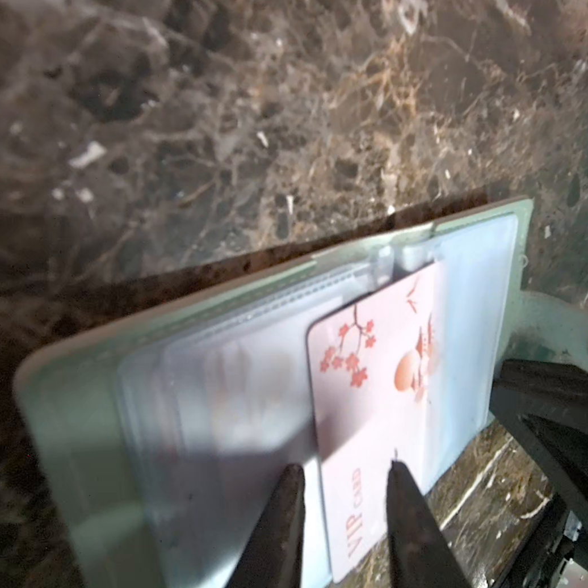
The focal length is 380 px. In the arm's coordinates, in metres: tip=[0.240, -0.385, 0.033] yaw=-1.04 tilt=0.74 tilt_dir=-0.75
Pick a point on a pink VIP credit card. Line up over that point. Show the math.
Pink VIP credit card: at (373, 385)
Spot straight below the gripper: (316, 465)
Offset right in the image: about 0.020 m
Offset up in the image: about 0.014 m
Image right, in the arm's axes = (cos(yaw), sin(yaw)) = (cos(-1.04), sin(-1.04)) = (0.506, -0.862)
Image up, in the arm's axes = (-sin(yaw), cos(yaw)) = (0.862, 0.506)
Move = offset right * image right + offset up * image up = 0.020 * (0.506, -0.862) + 0.014 * (0.862, 0.506) = (0.022, -0.010) m
Goal = tip + move = (0.240, -0.385) + (0.022, -0.010) = (0.262, -0.395) m
Distance to move = sqrt(0.022^2 + (-0.010)^2) = 0.024 m
Lined up to begin with (within 0.02 m)? 0.024 >= 0.02, so no
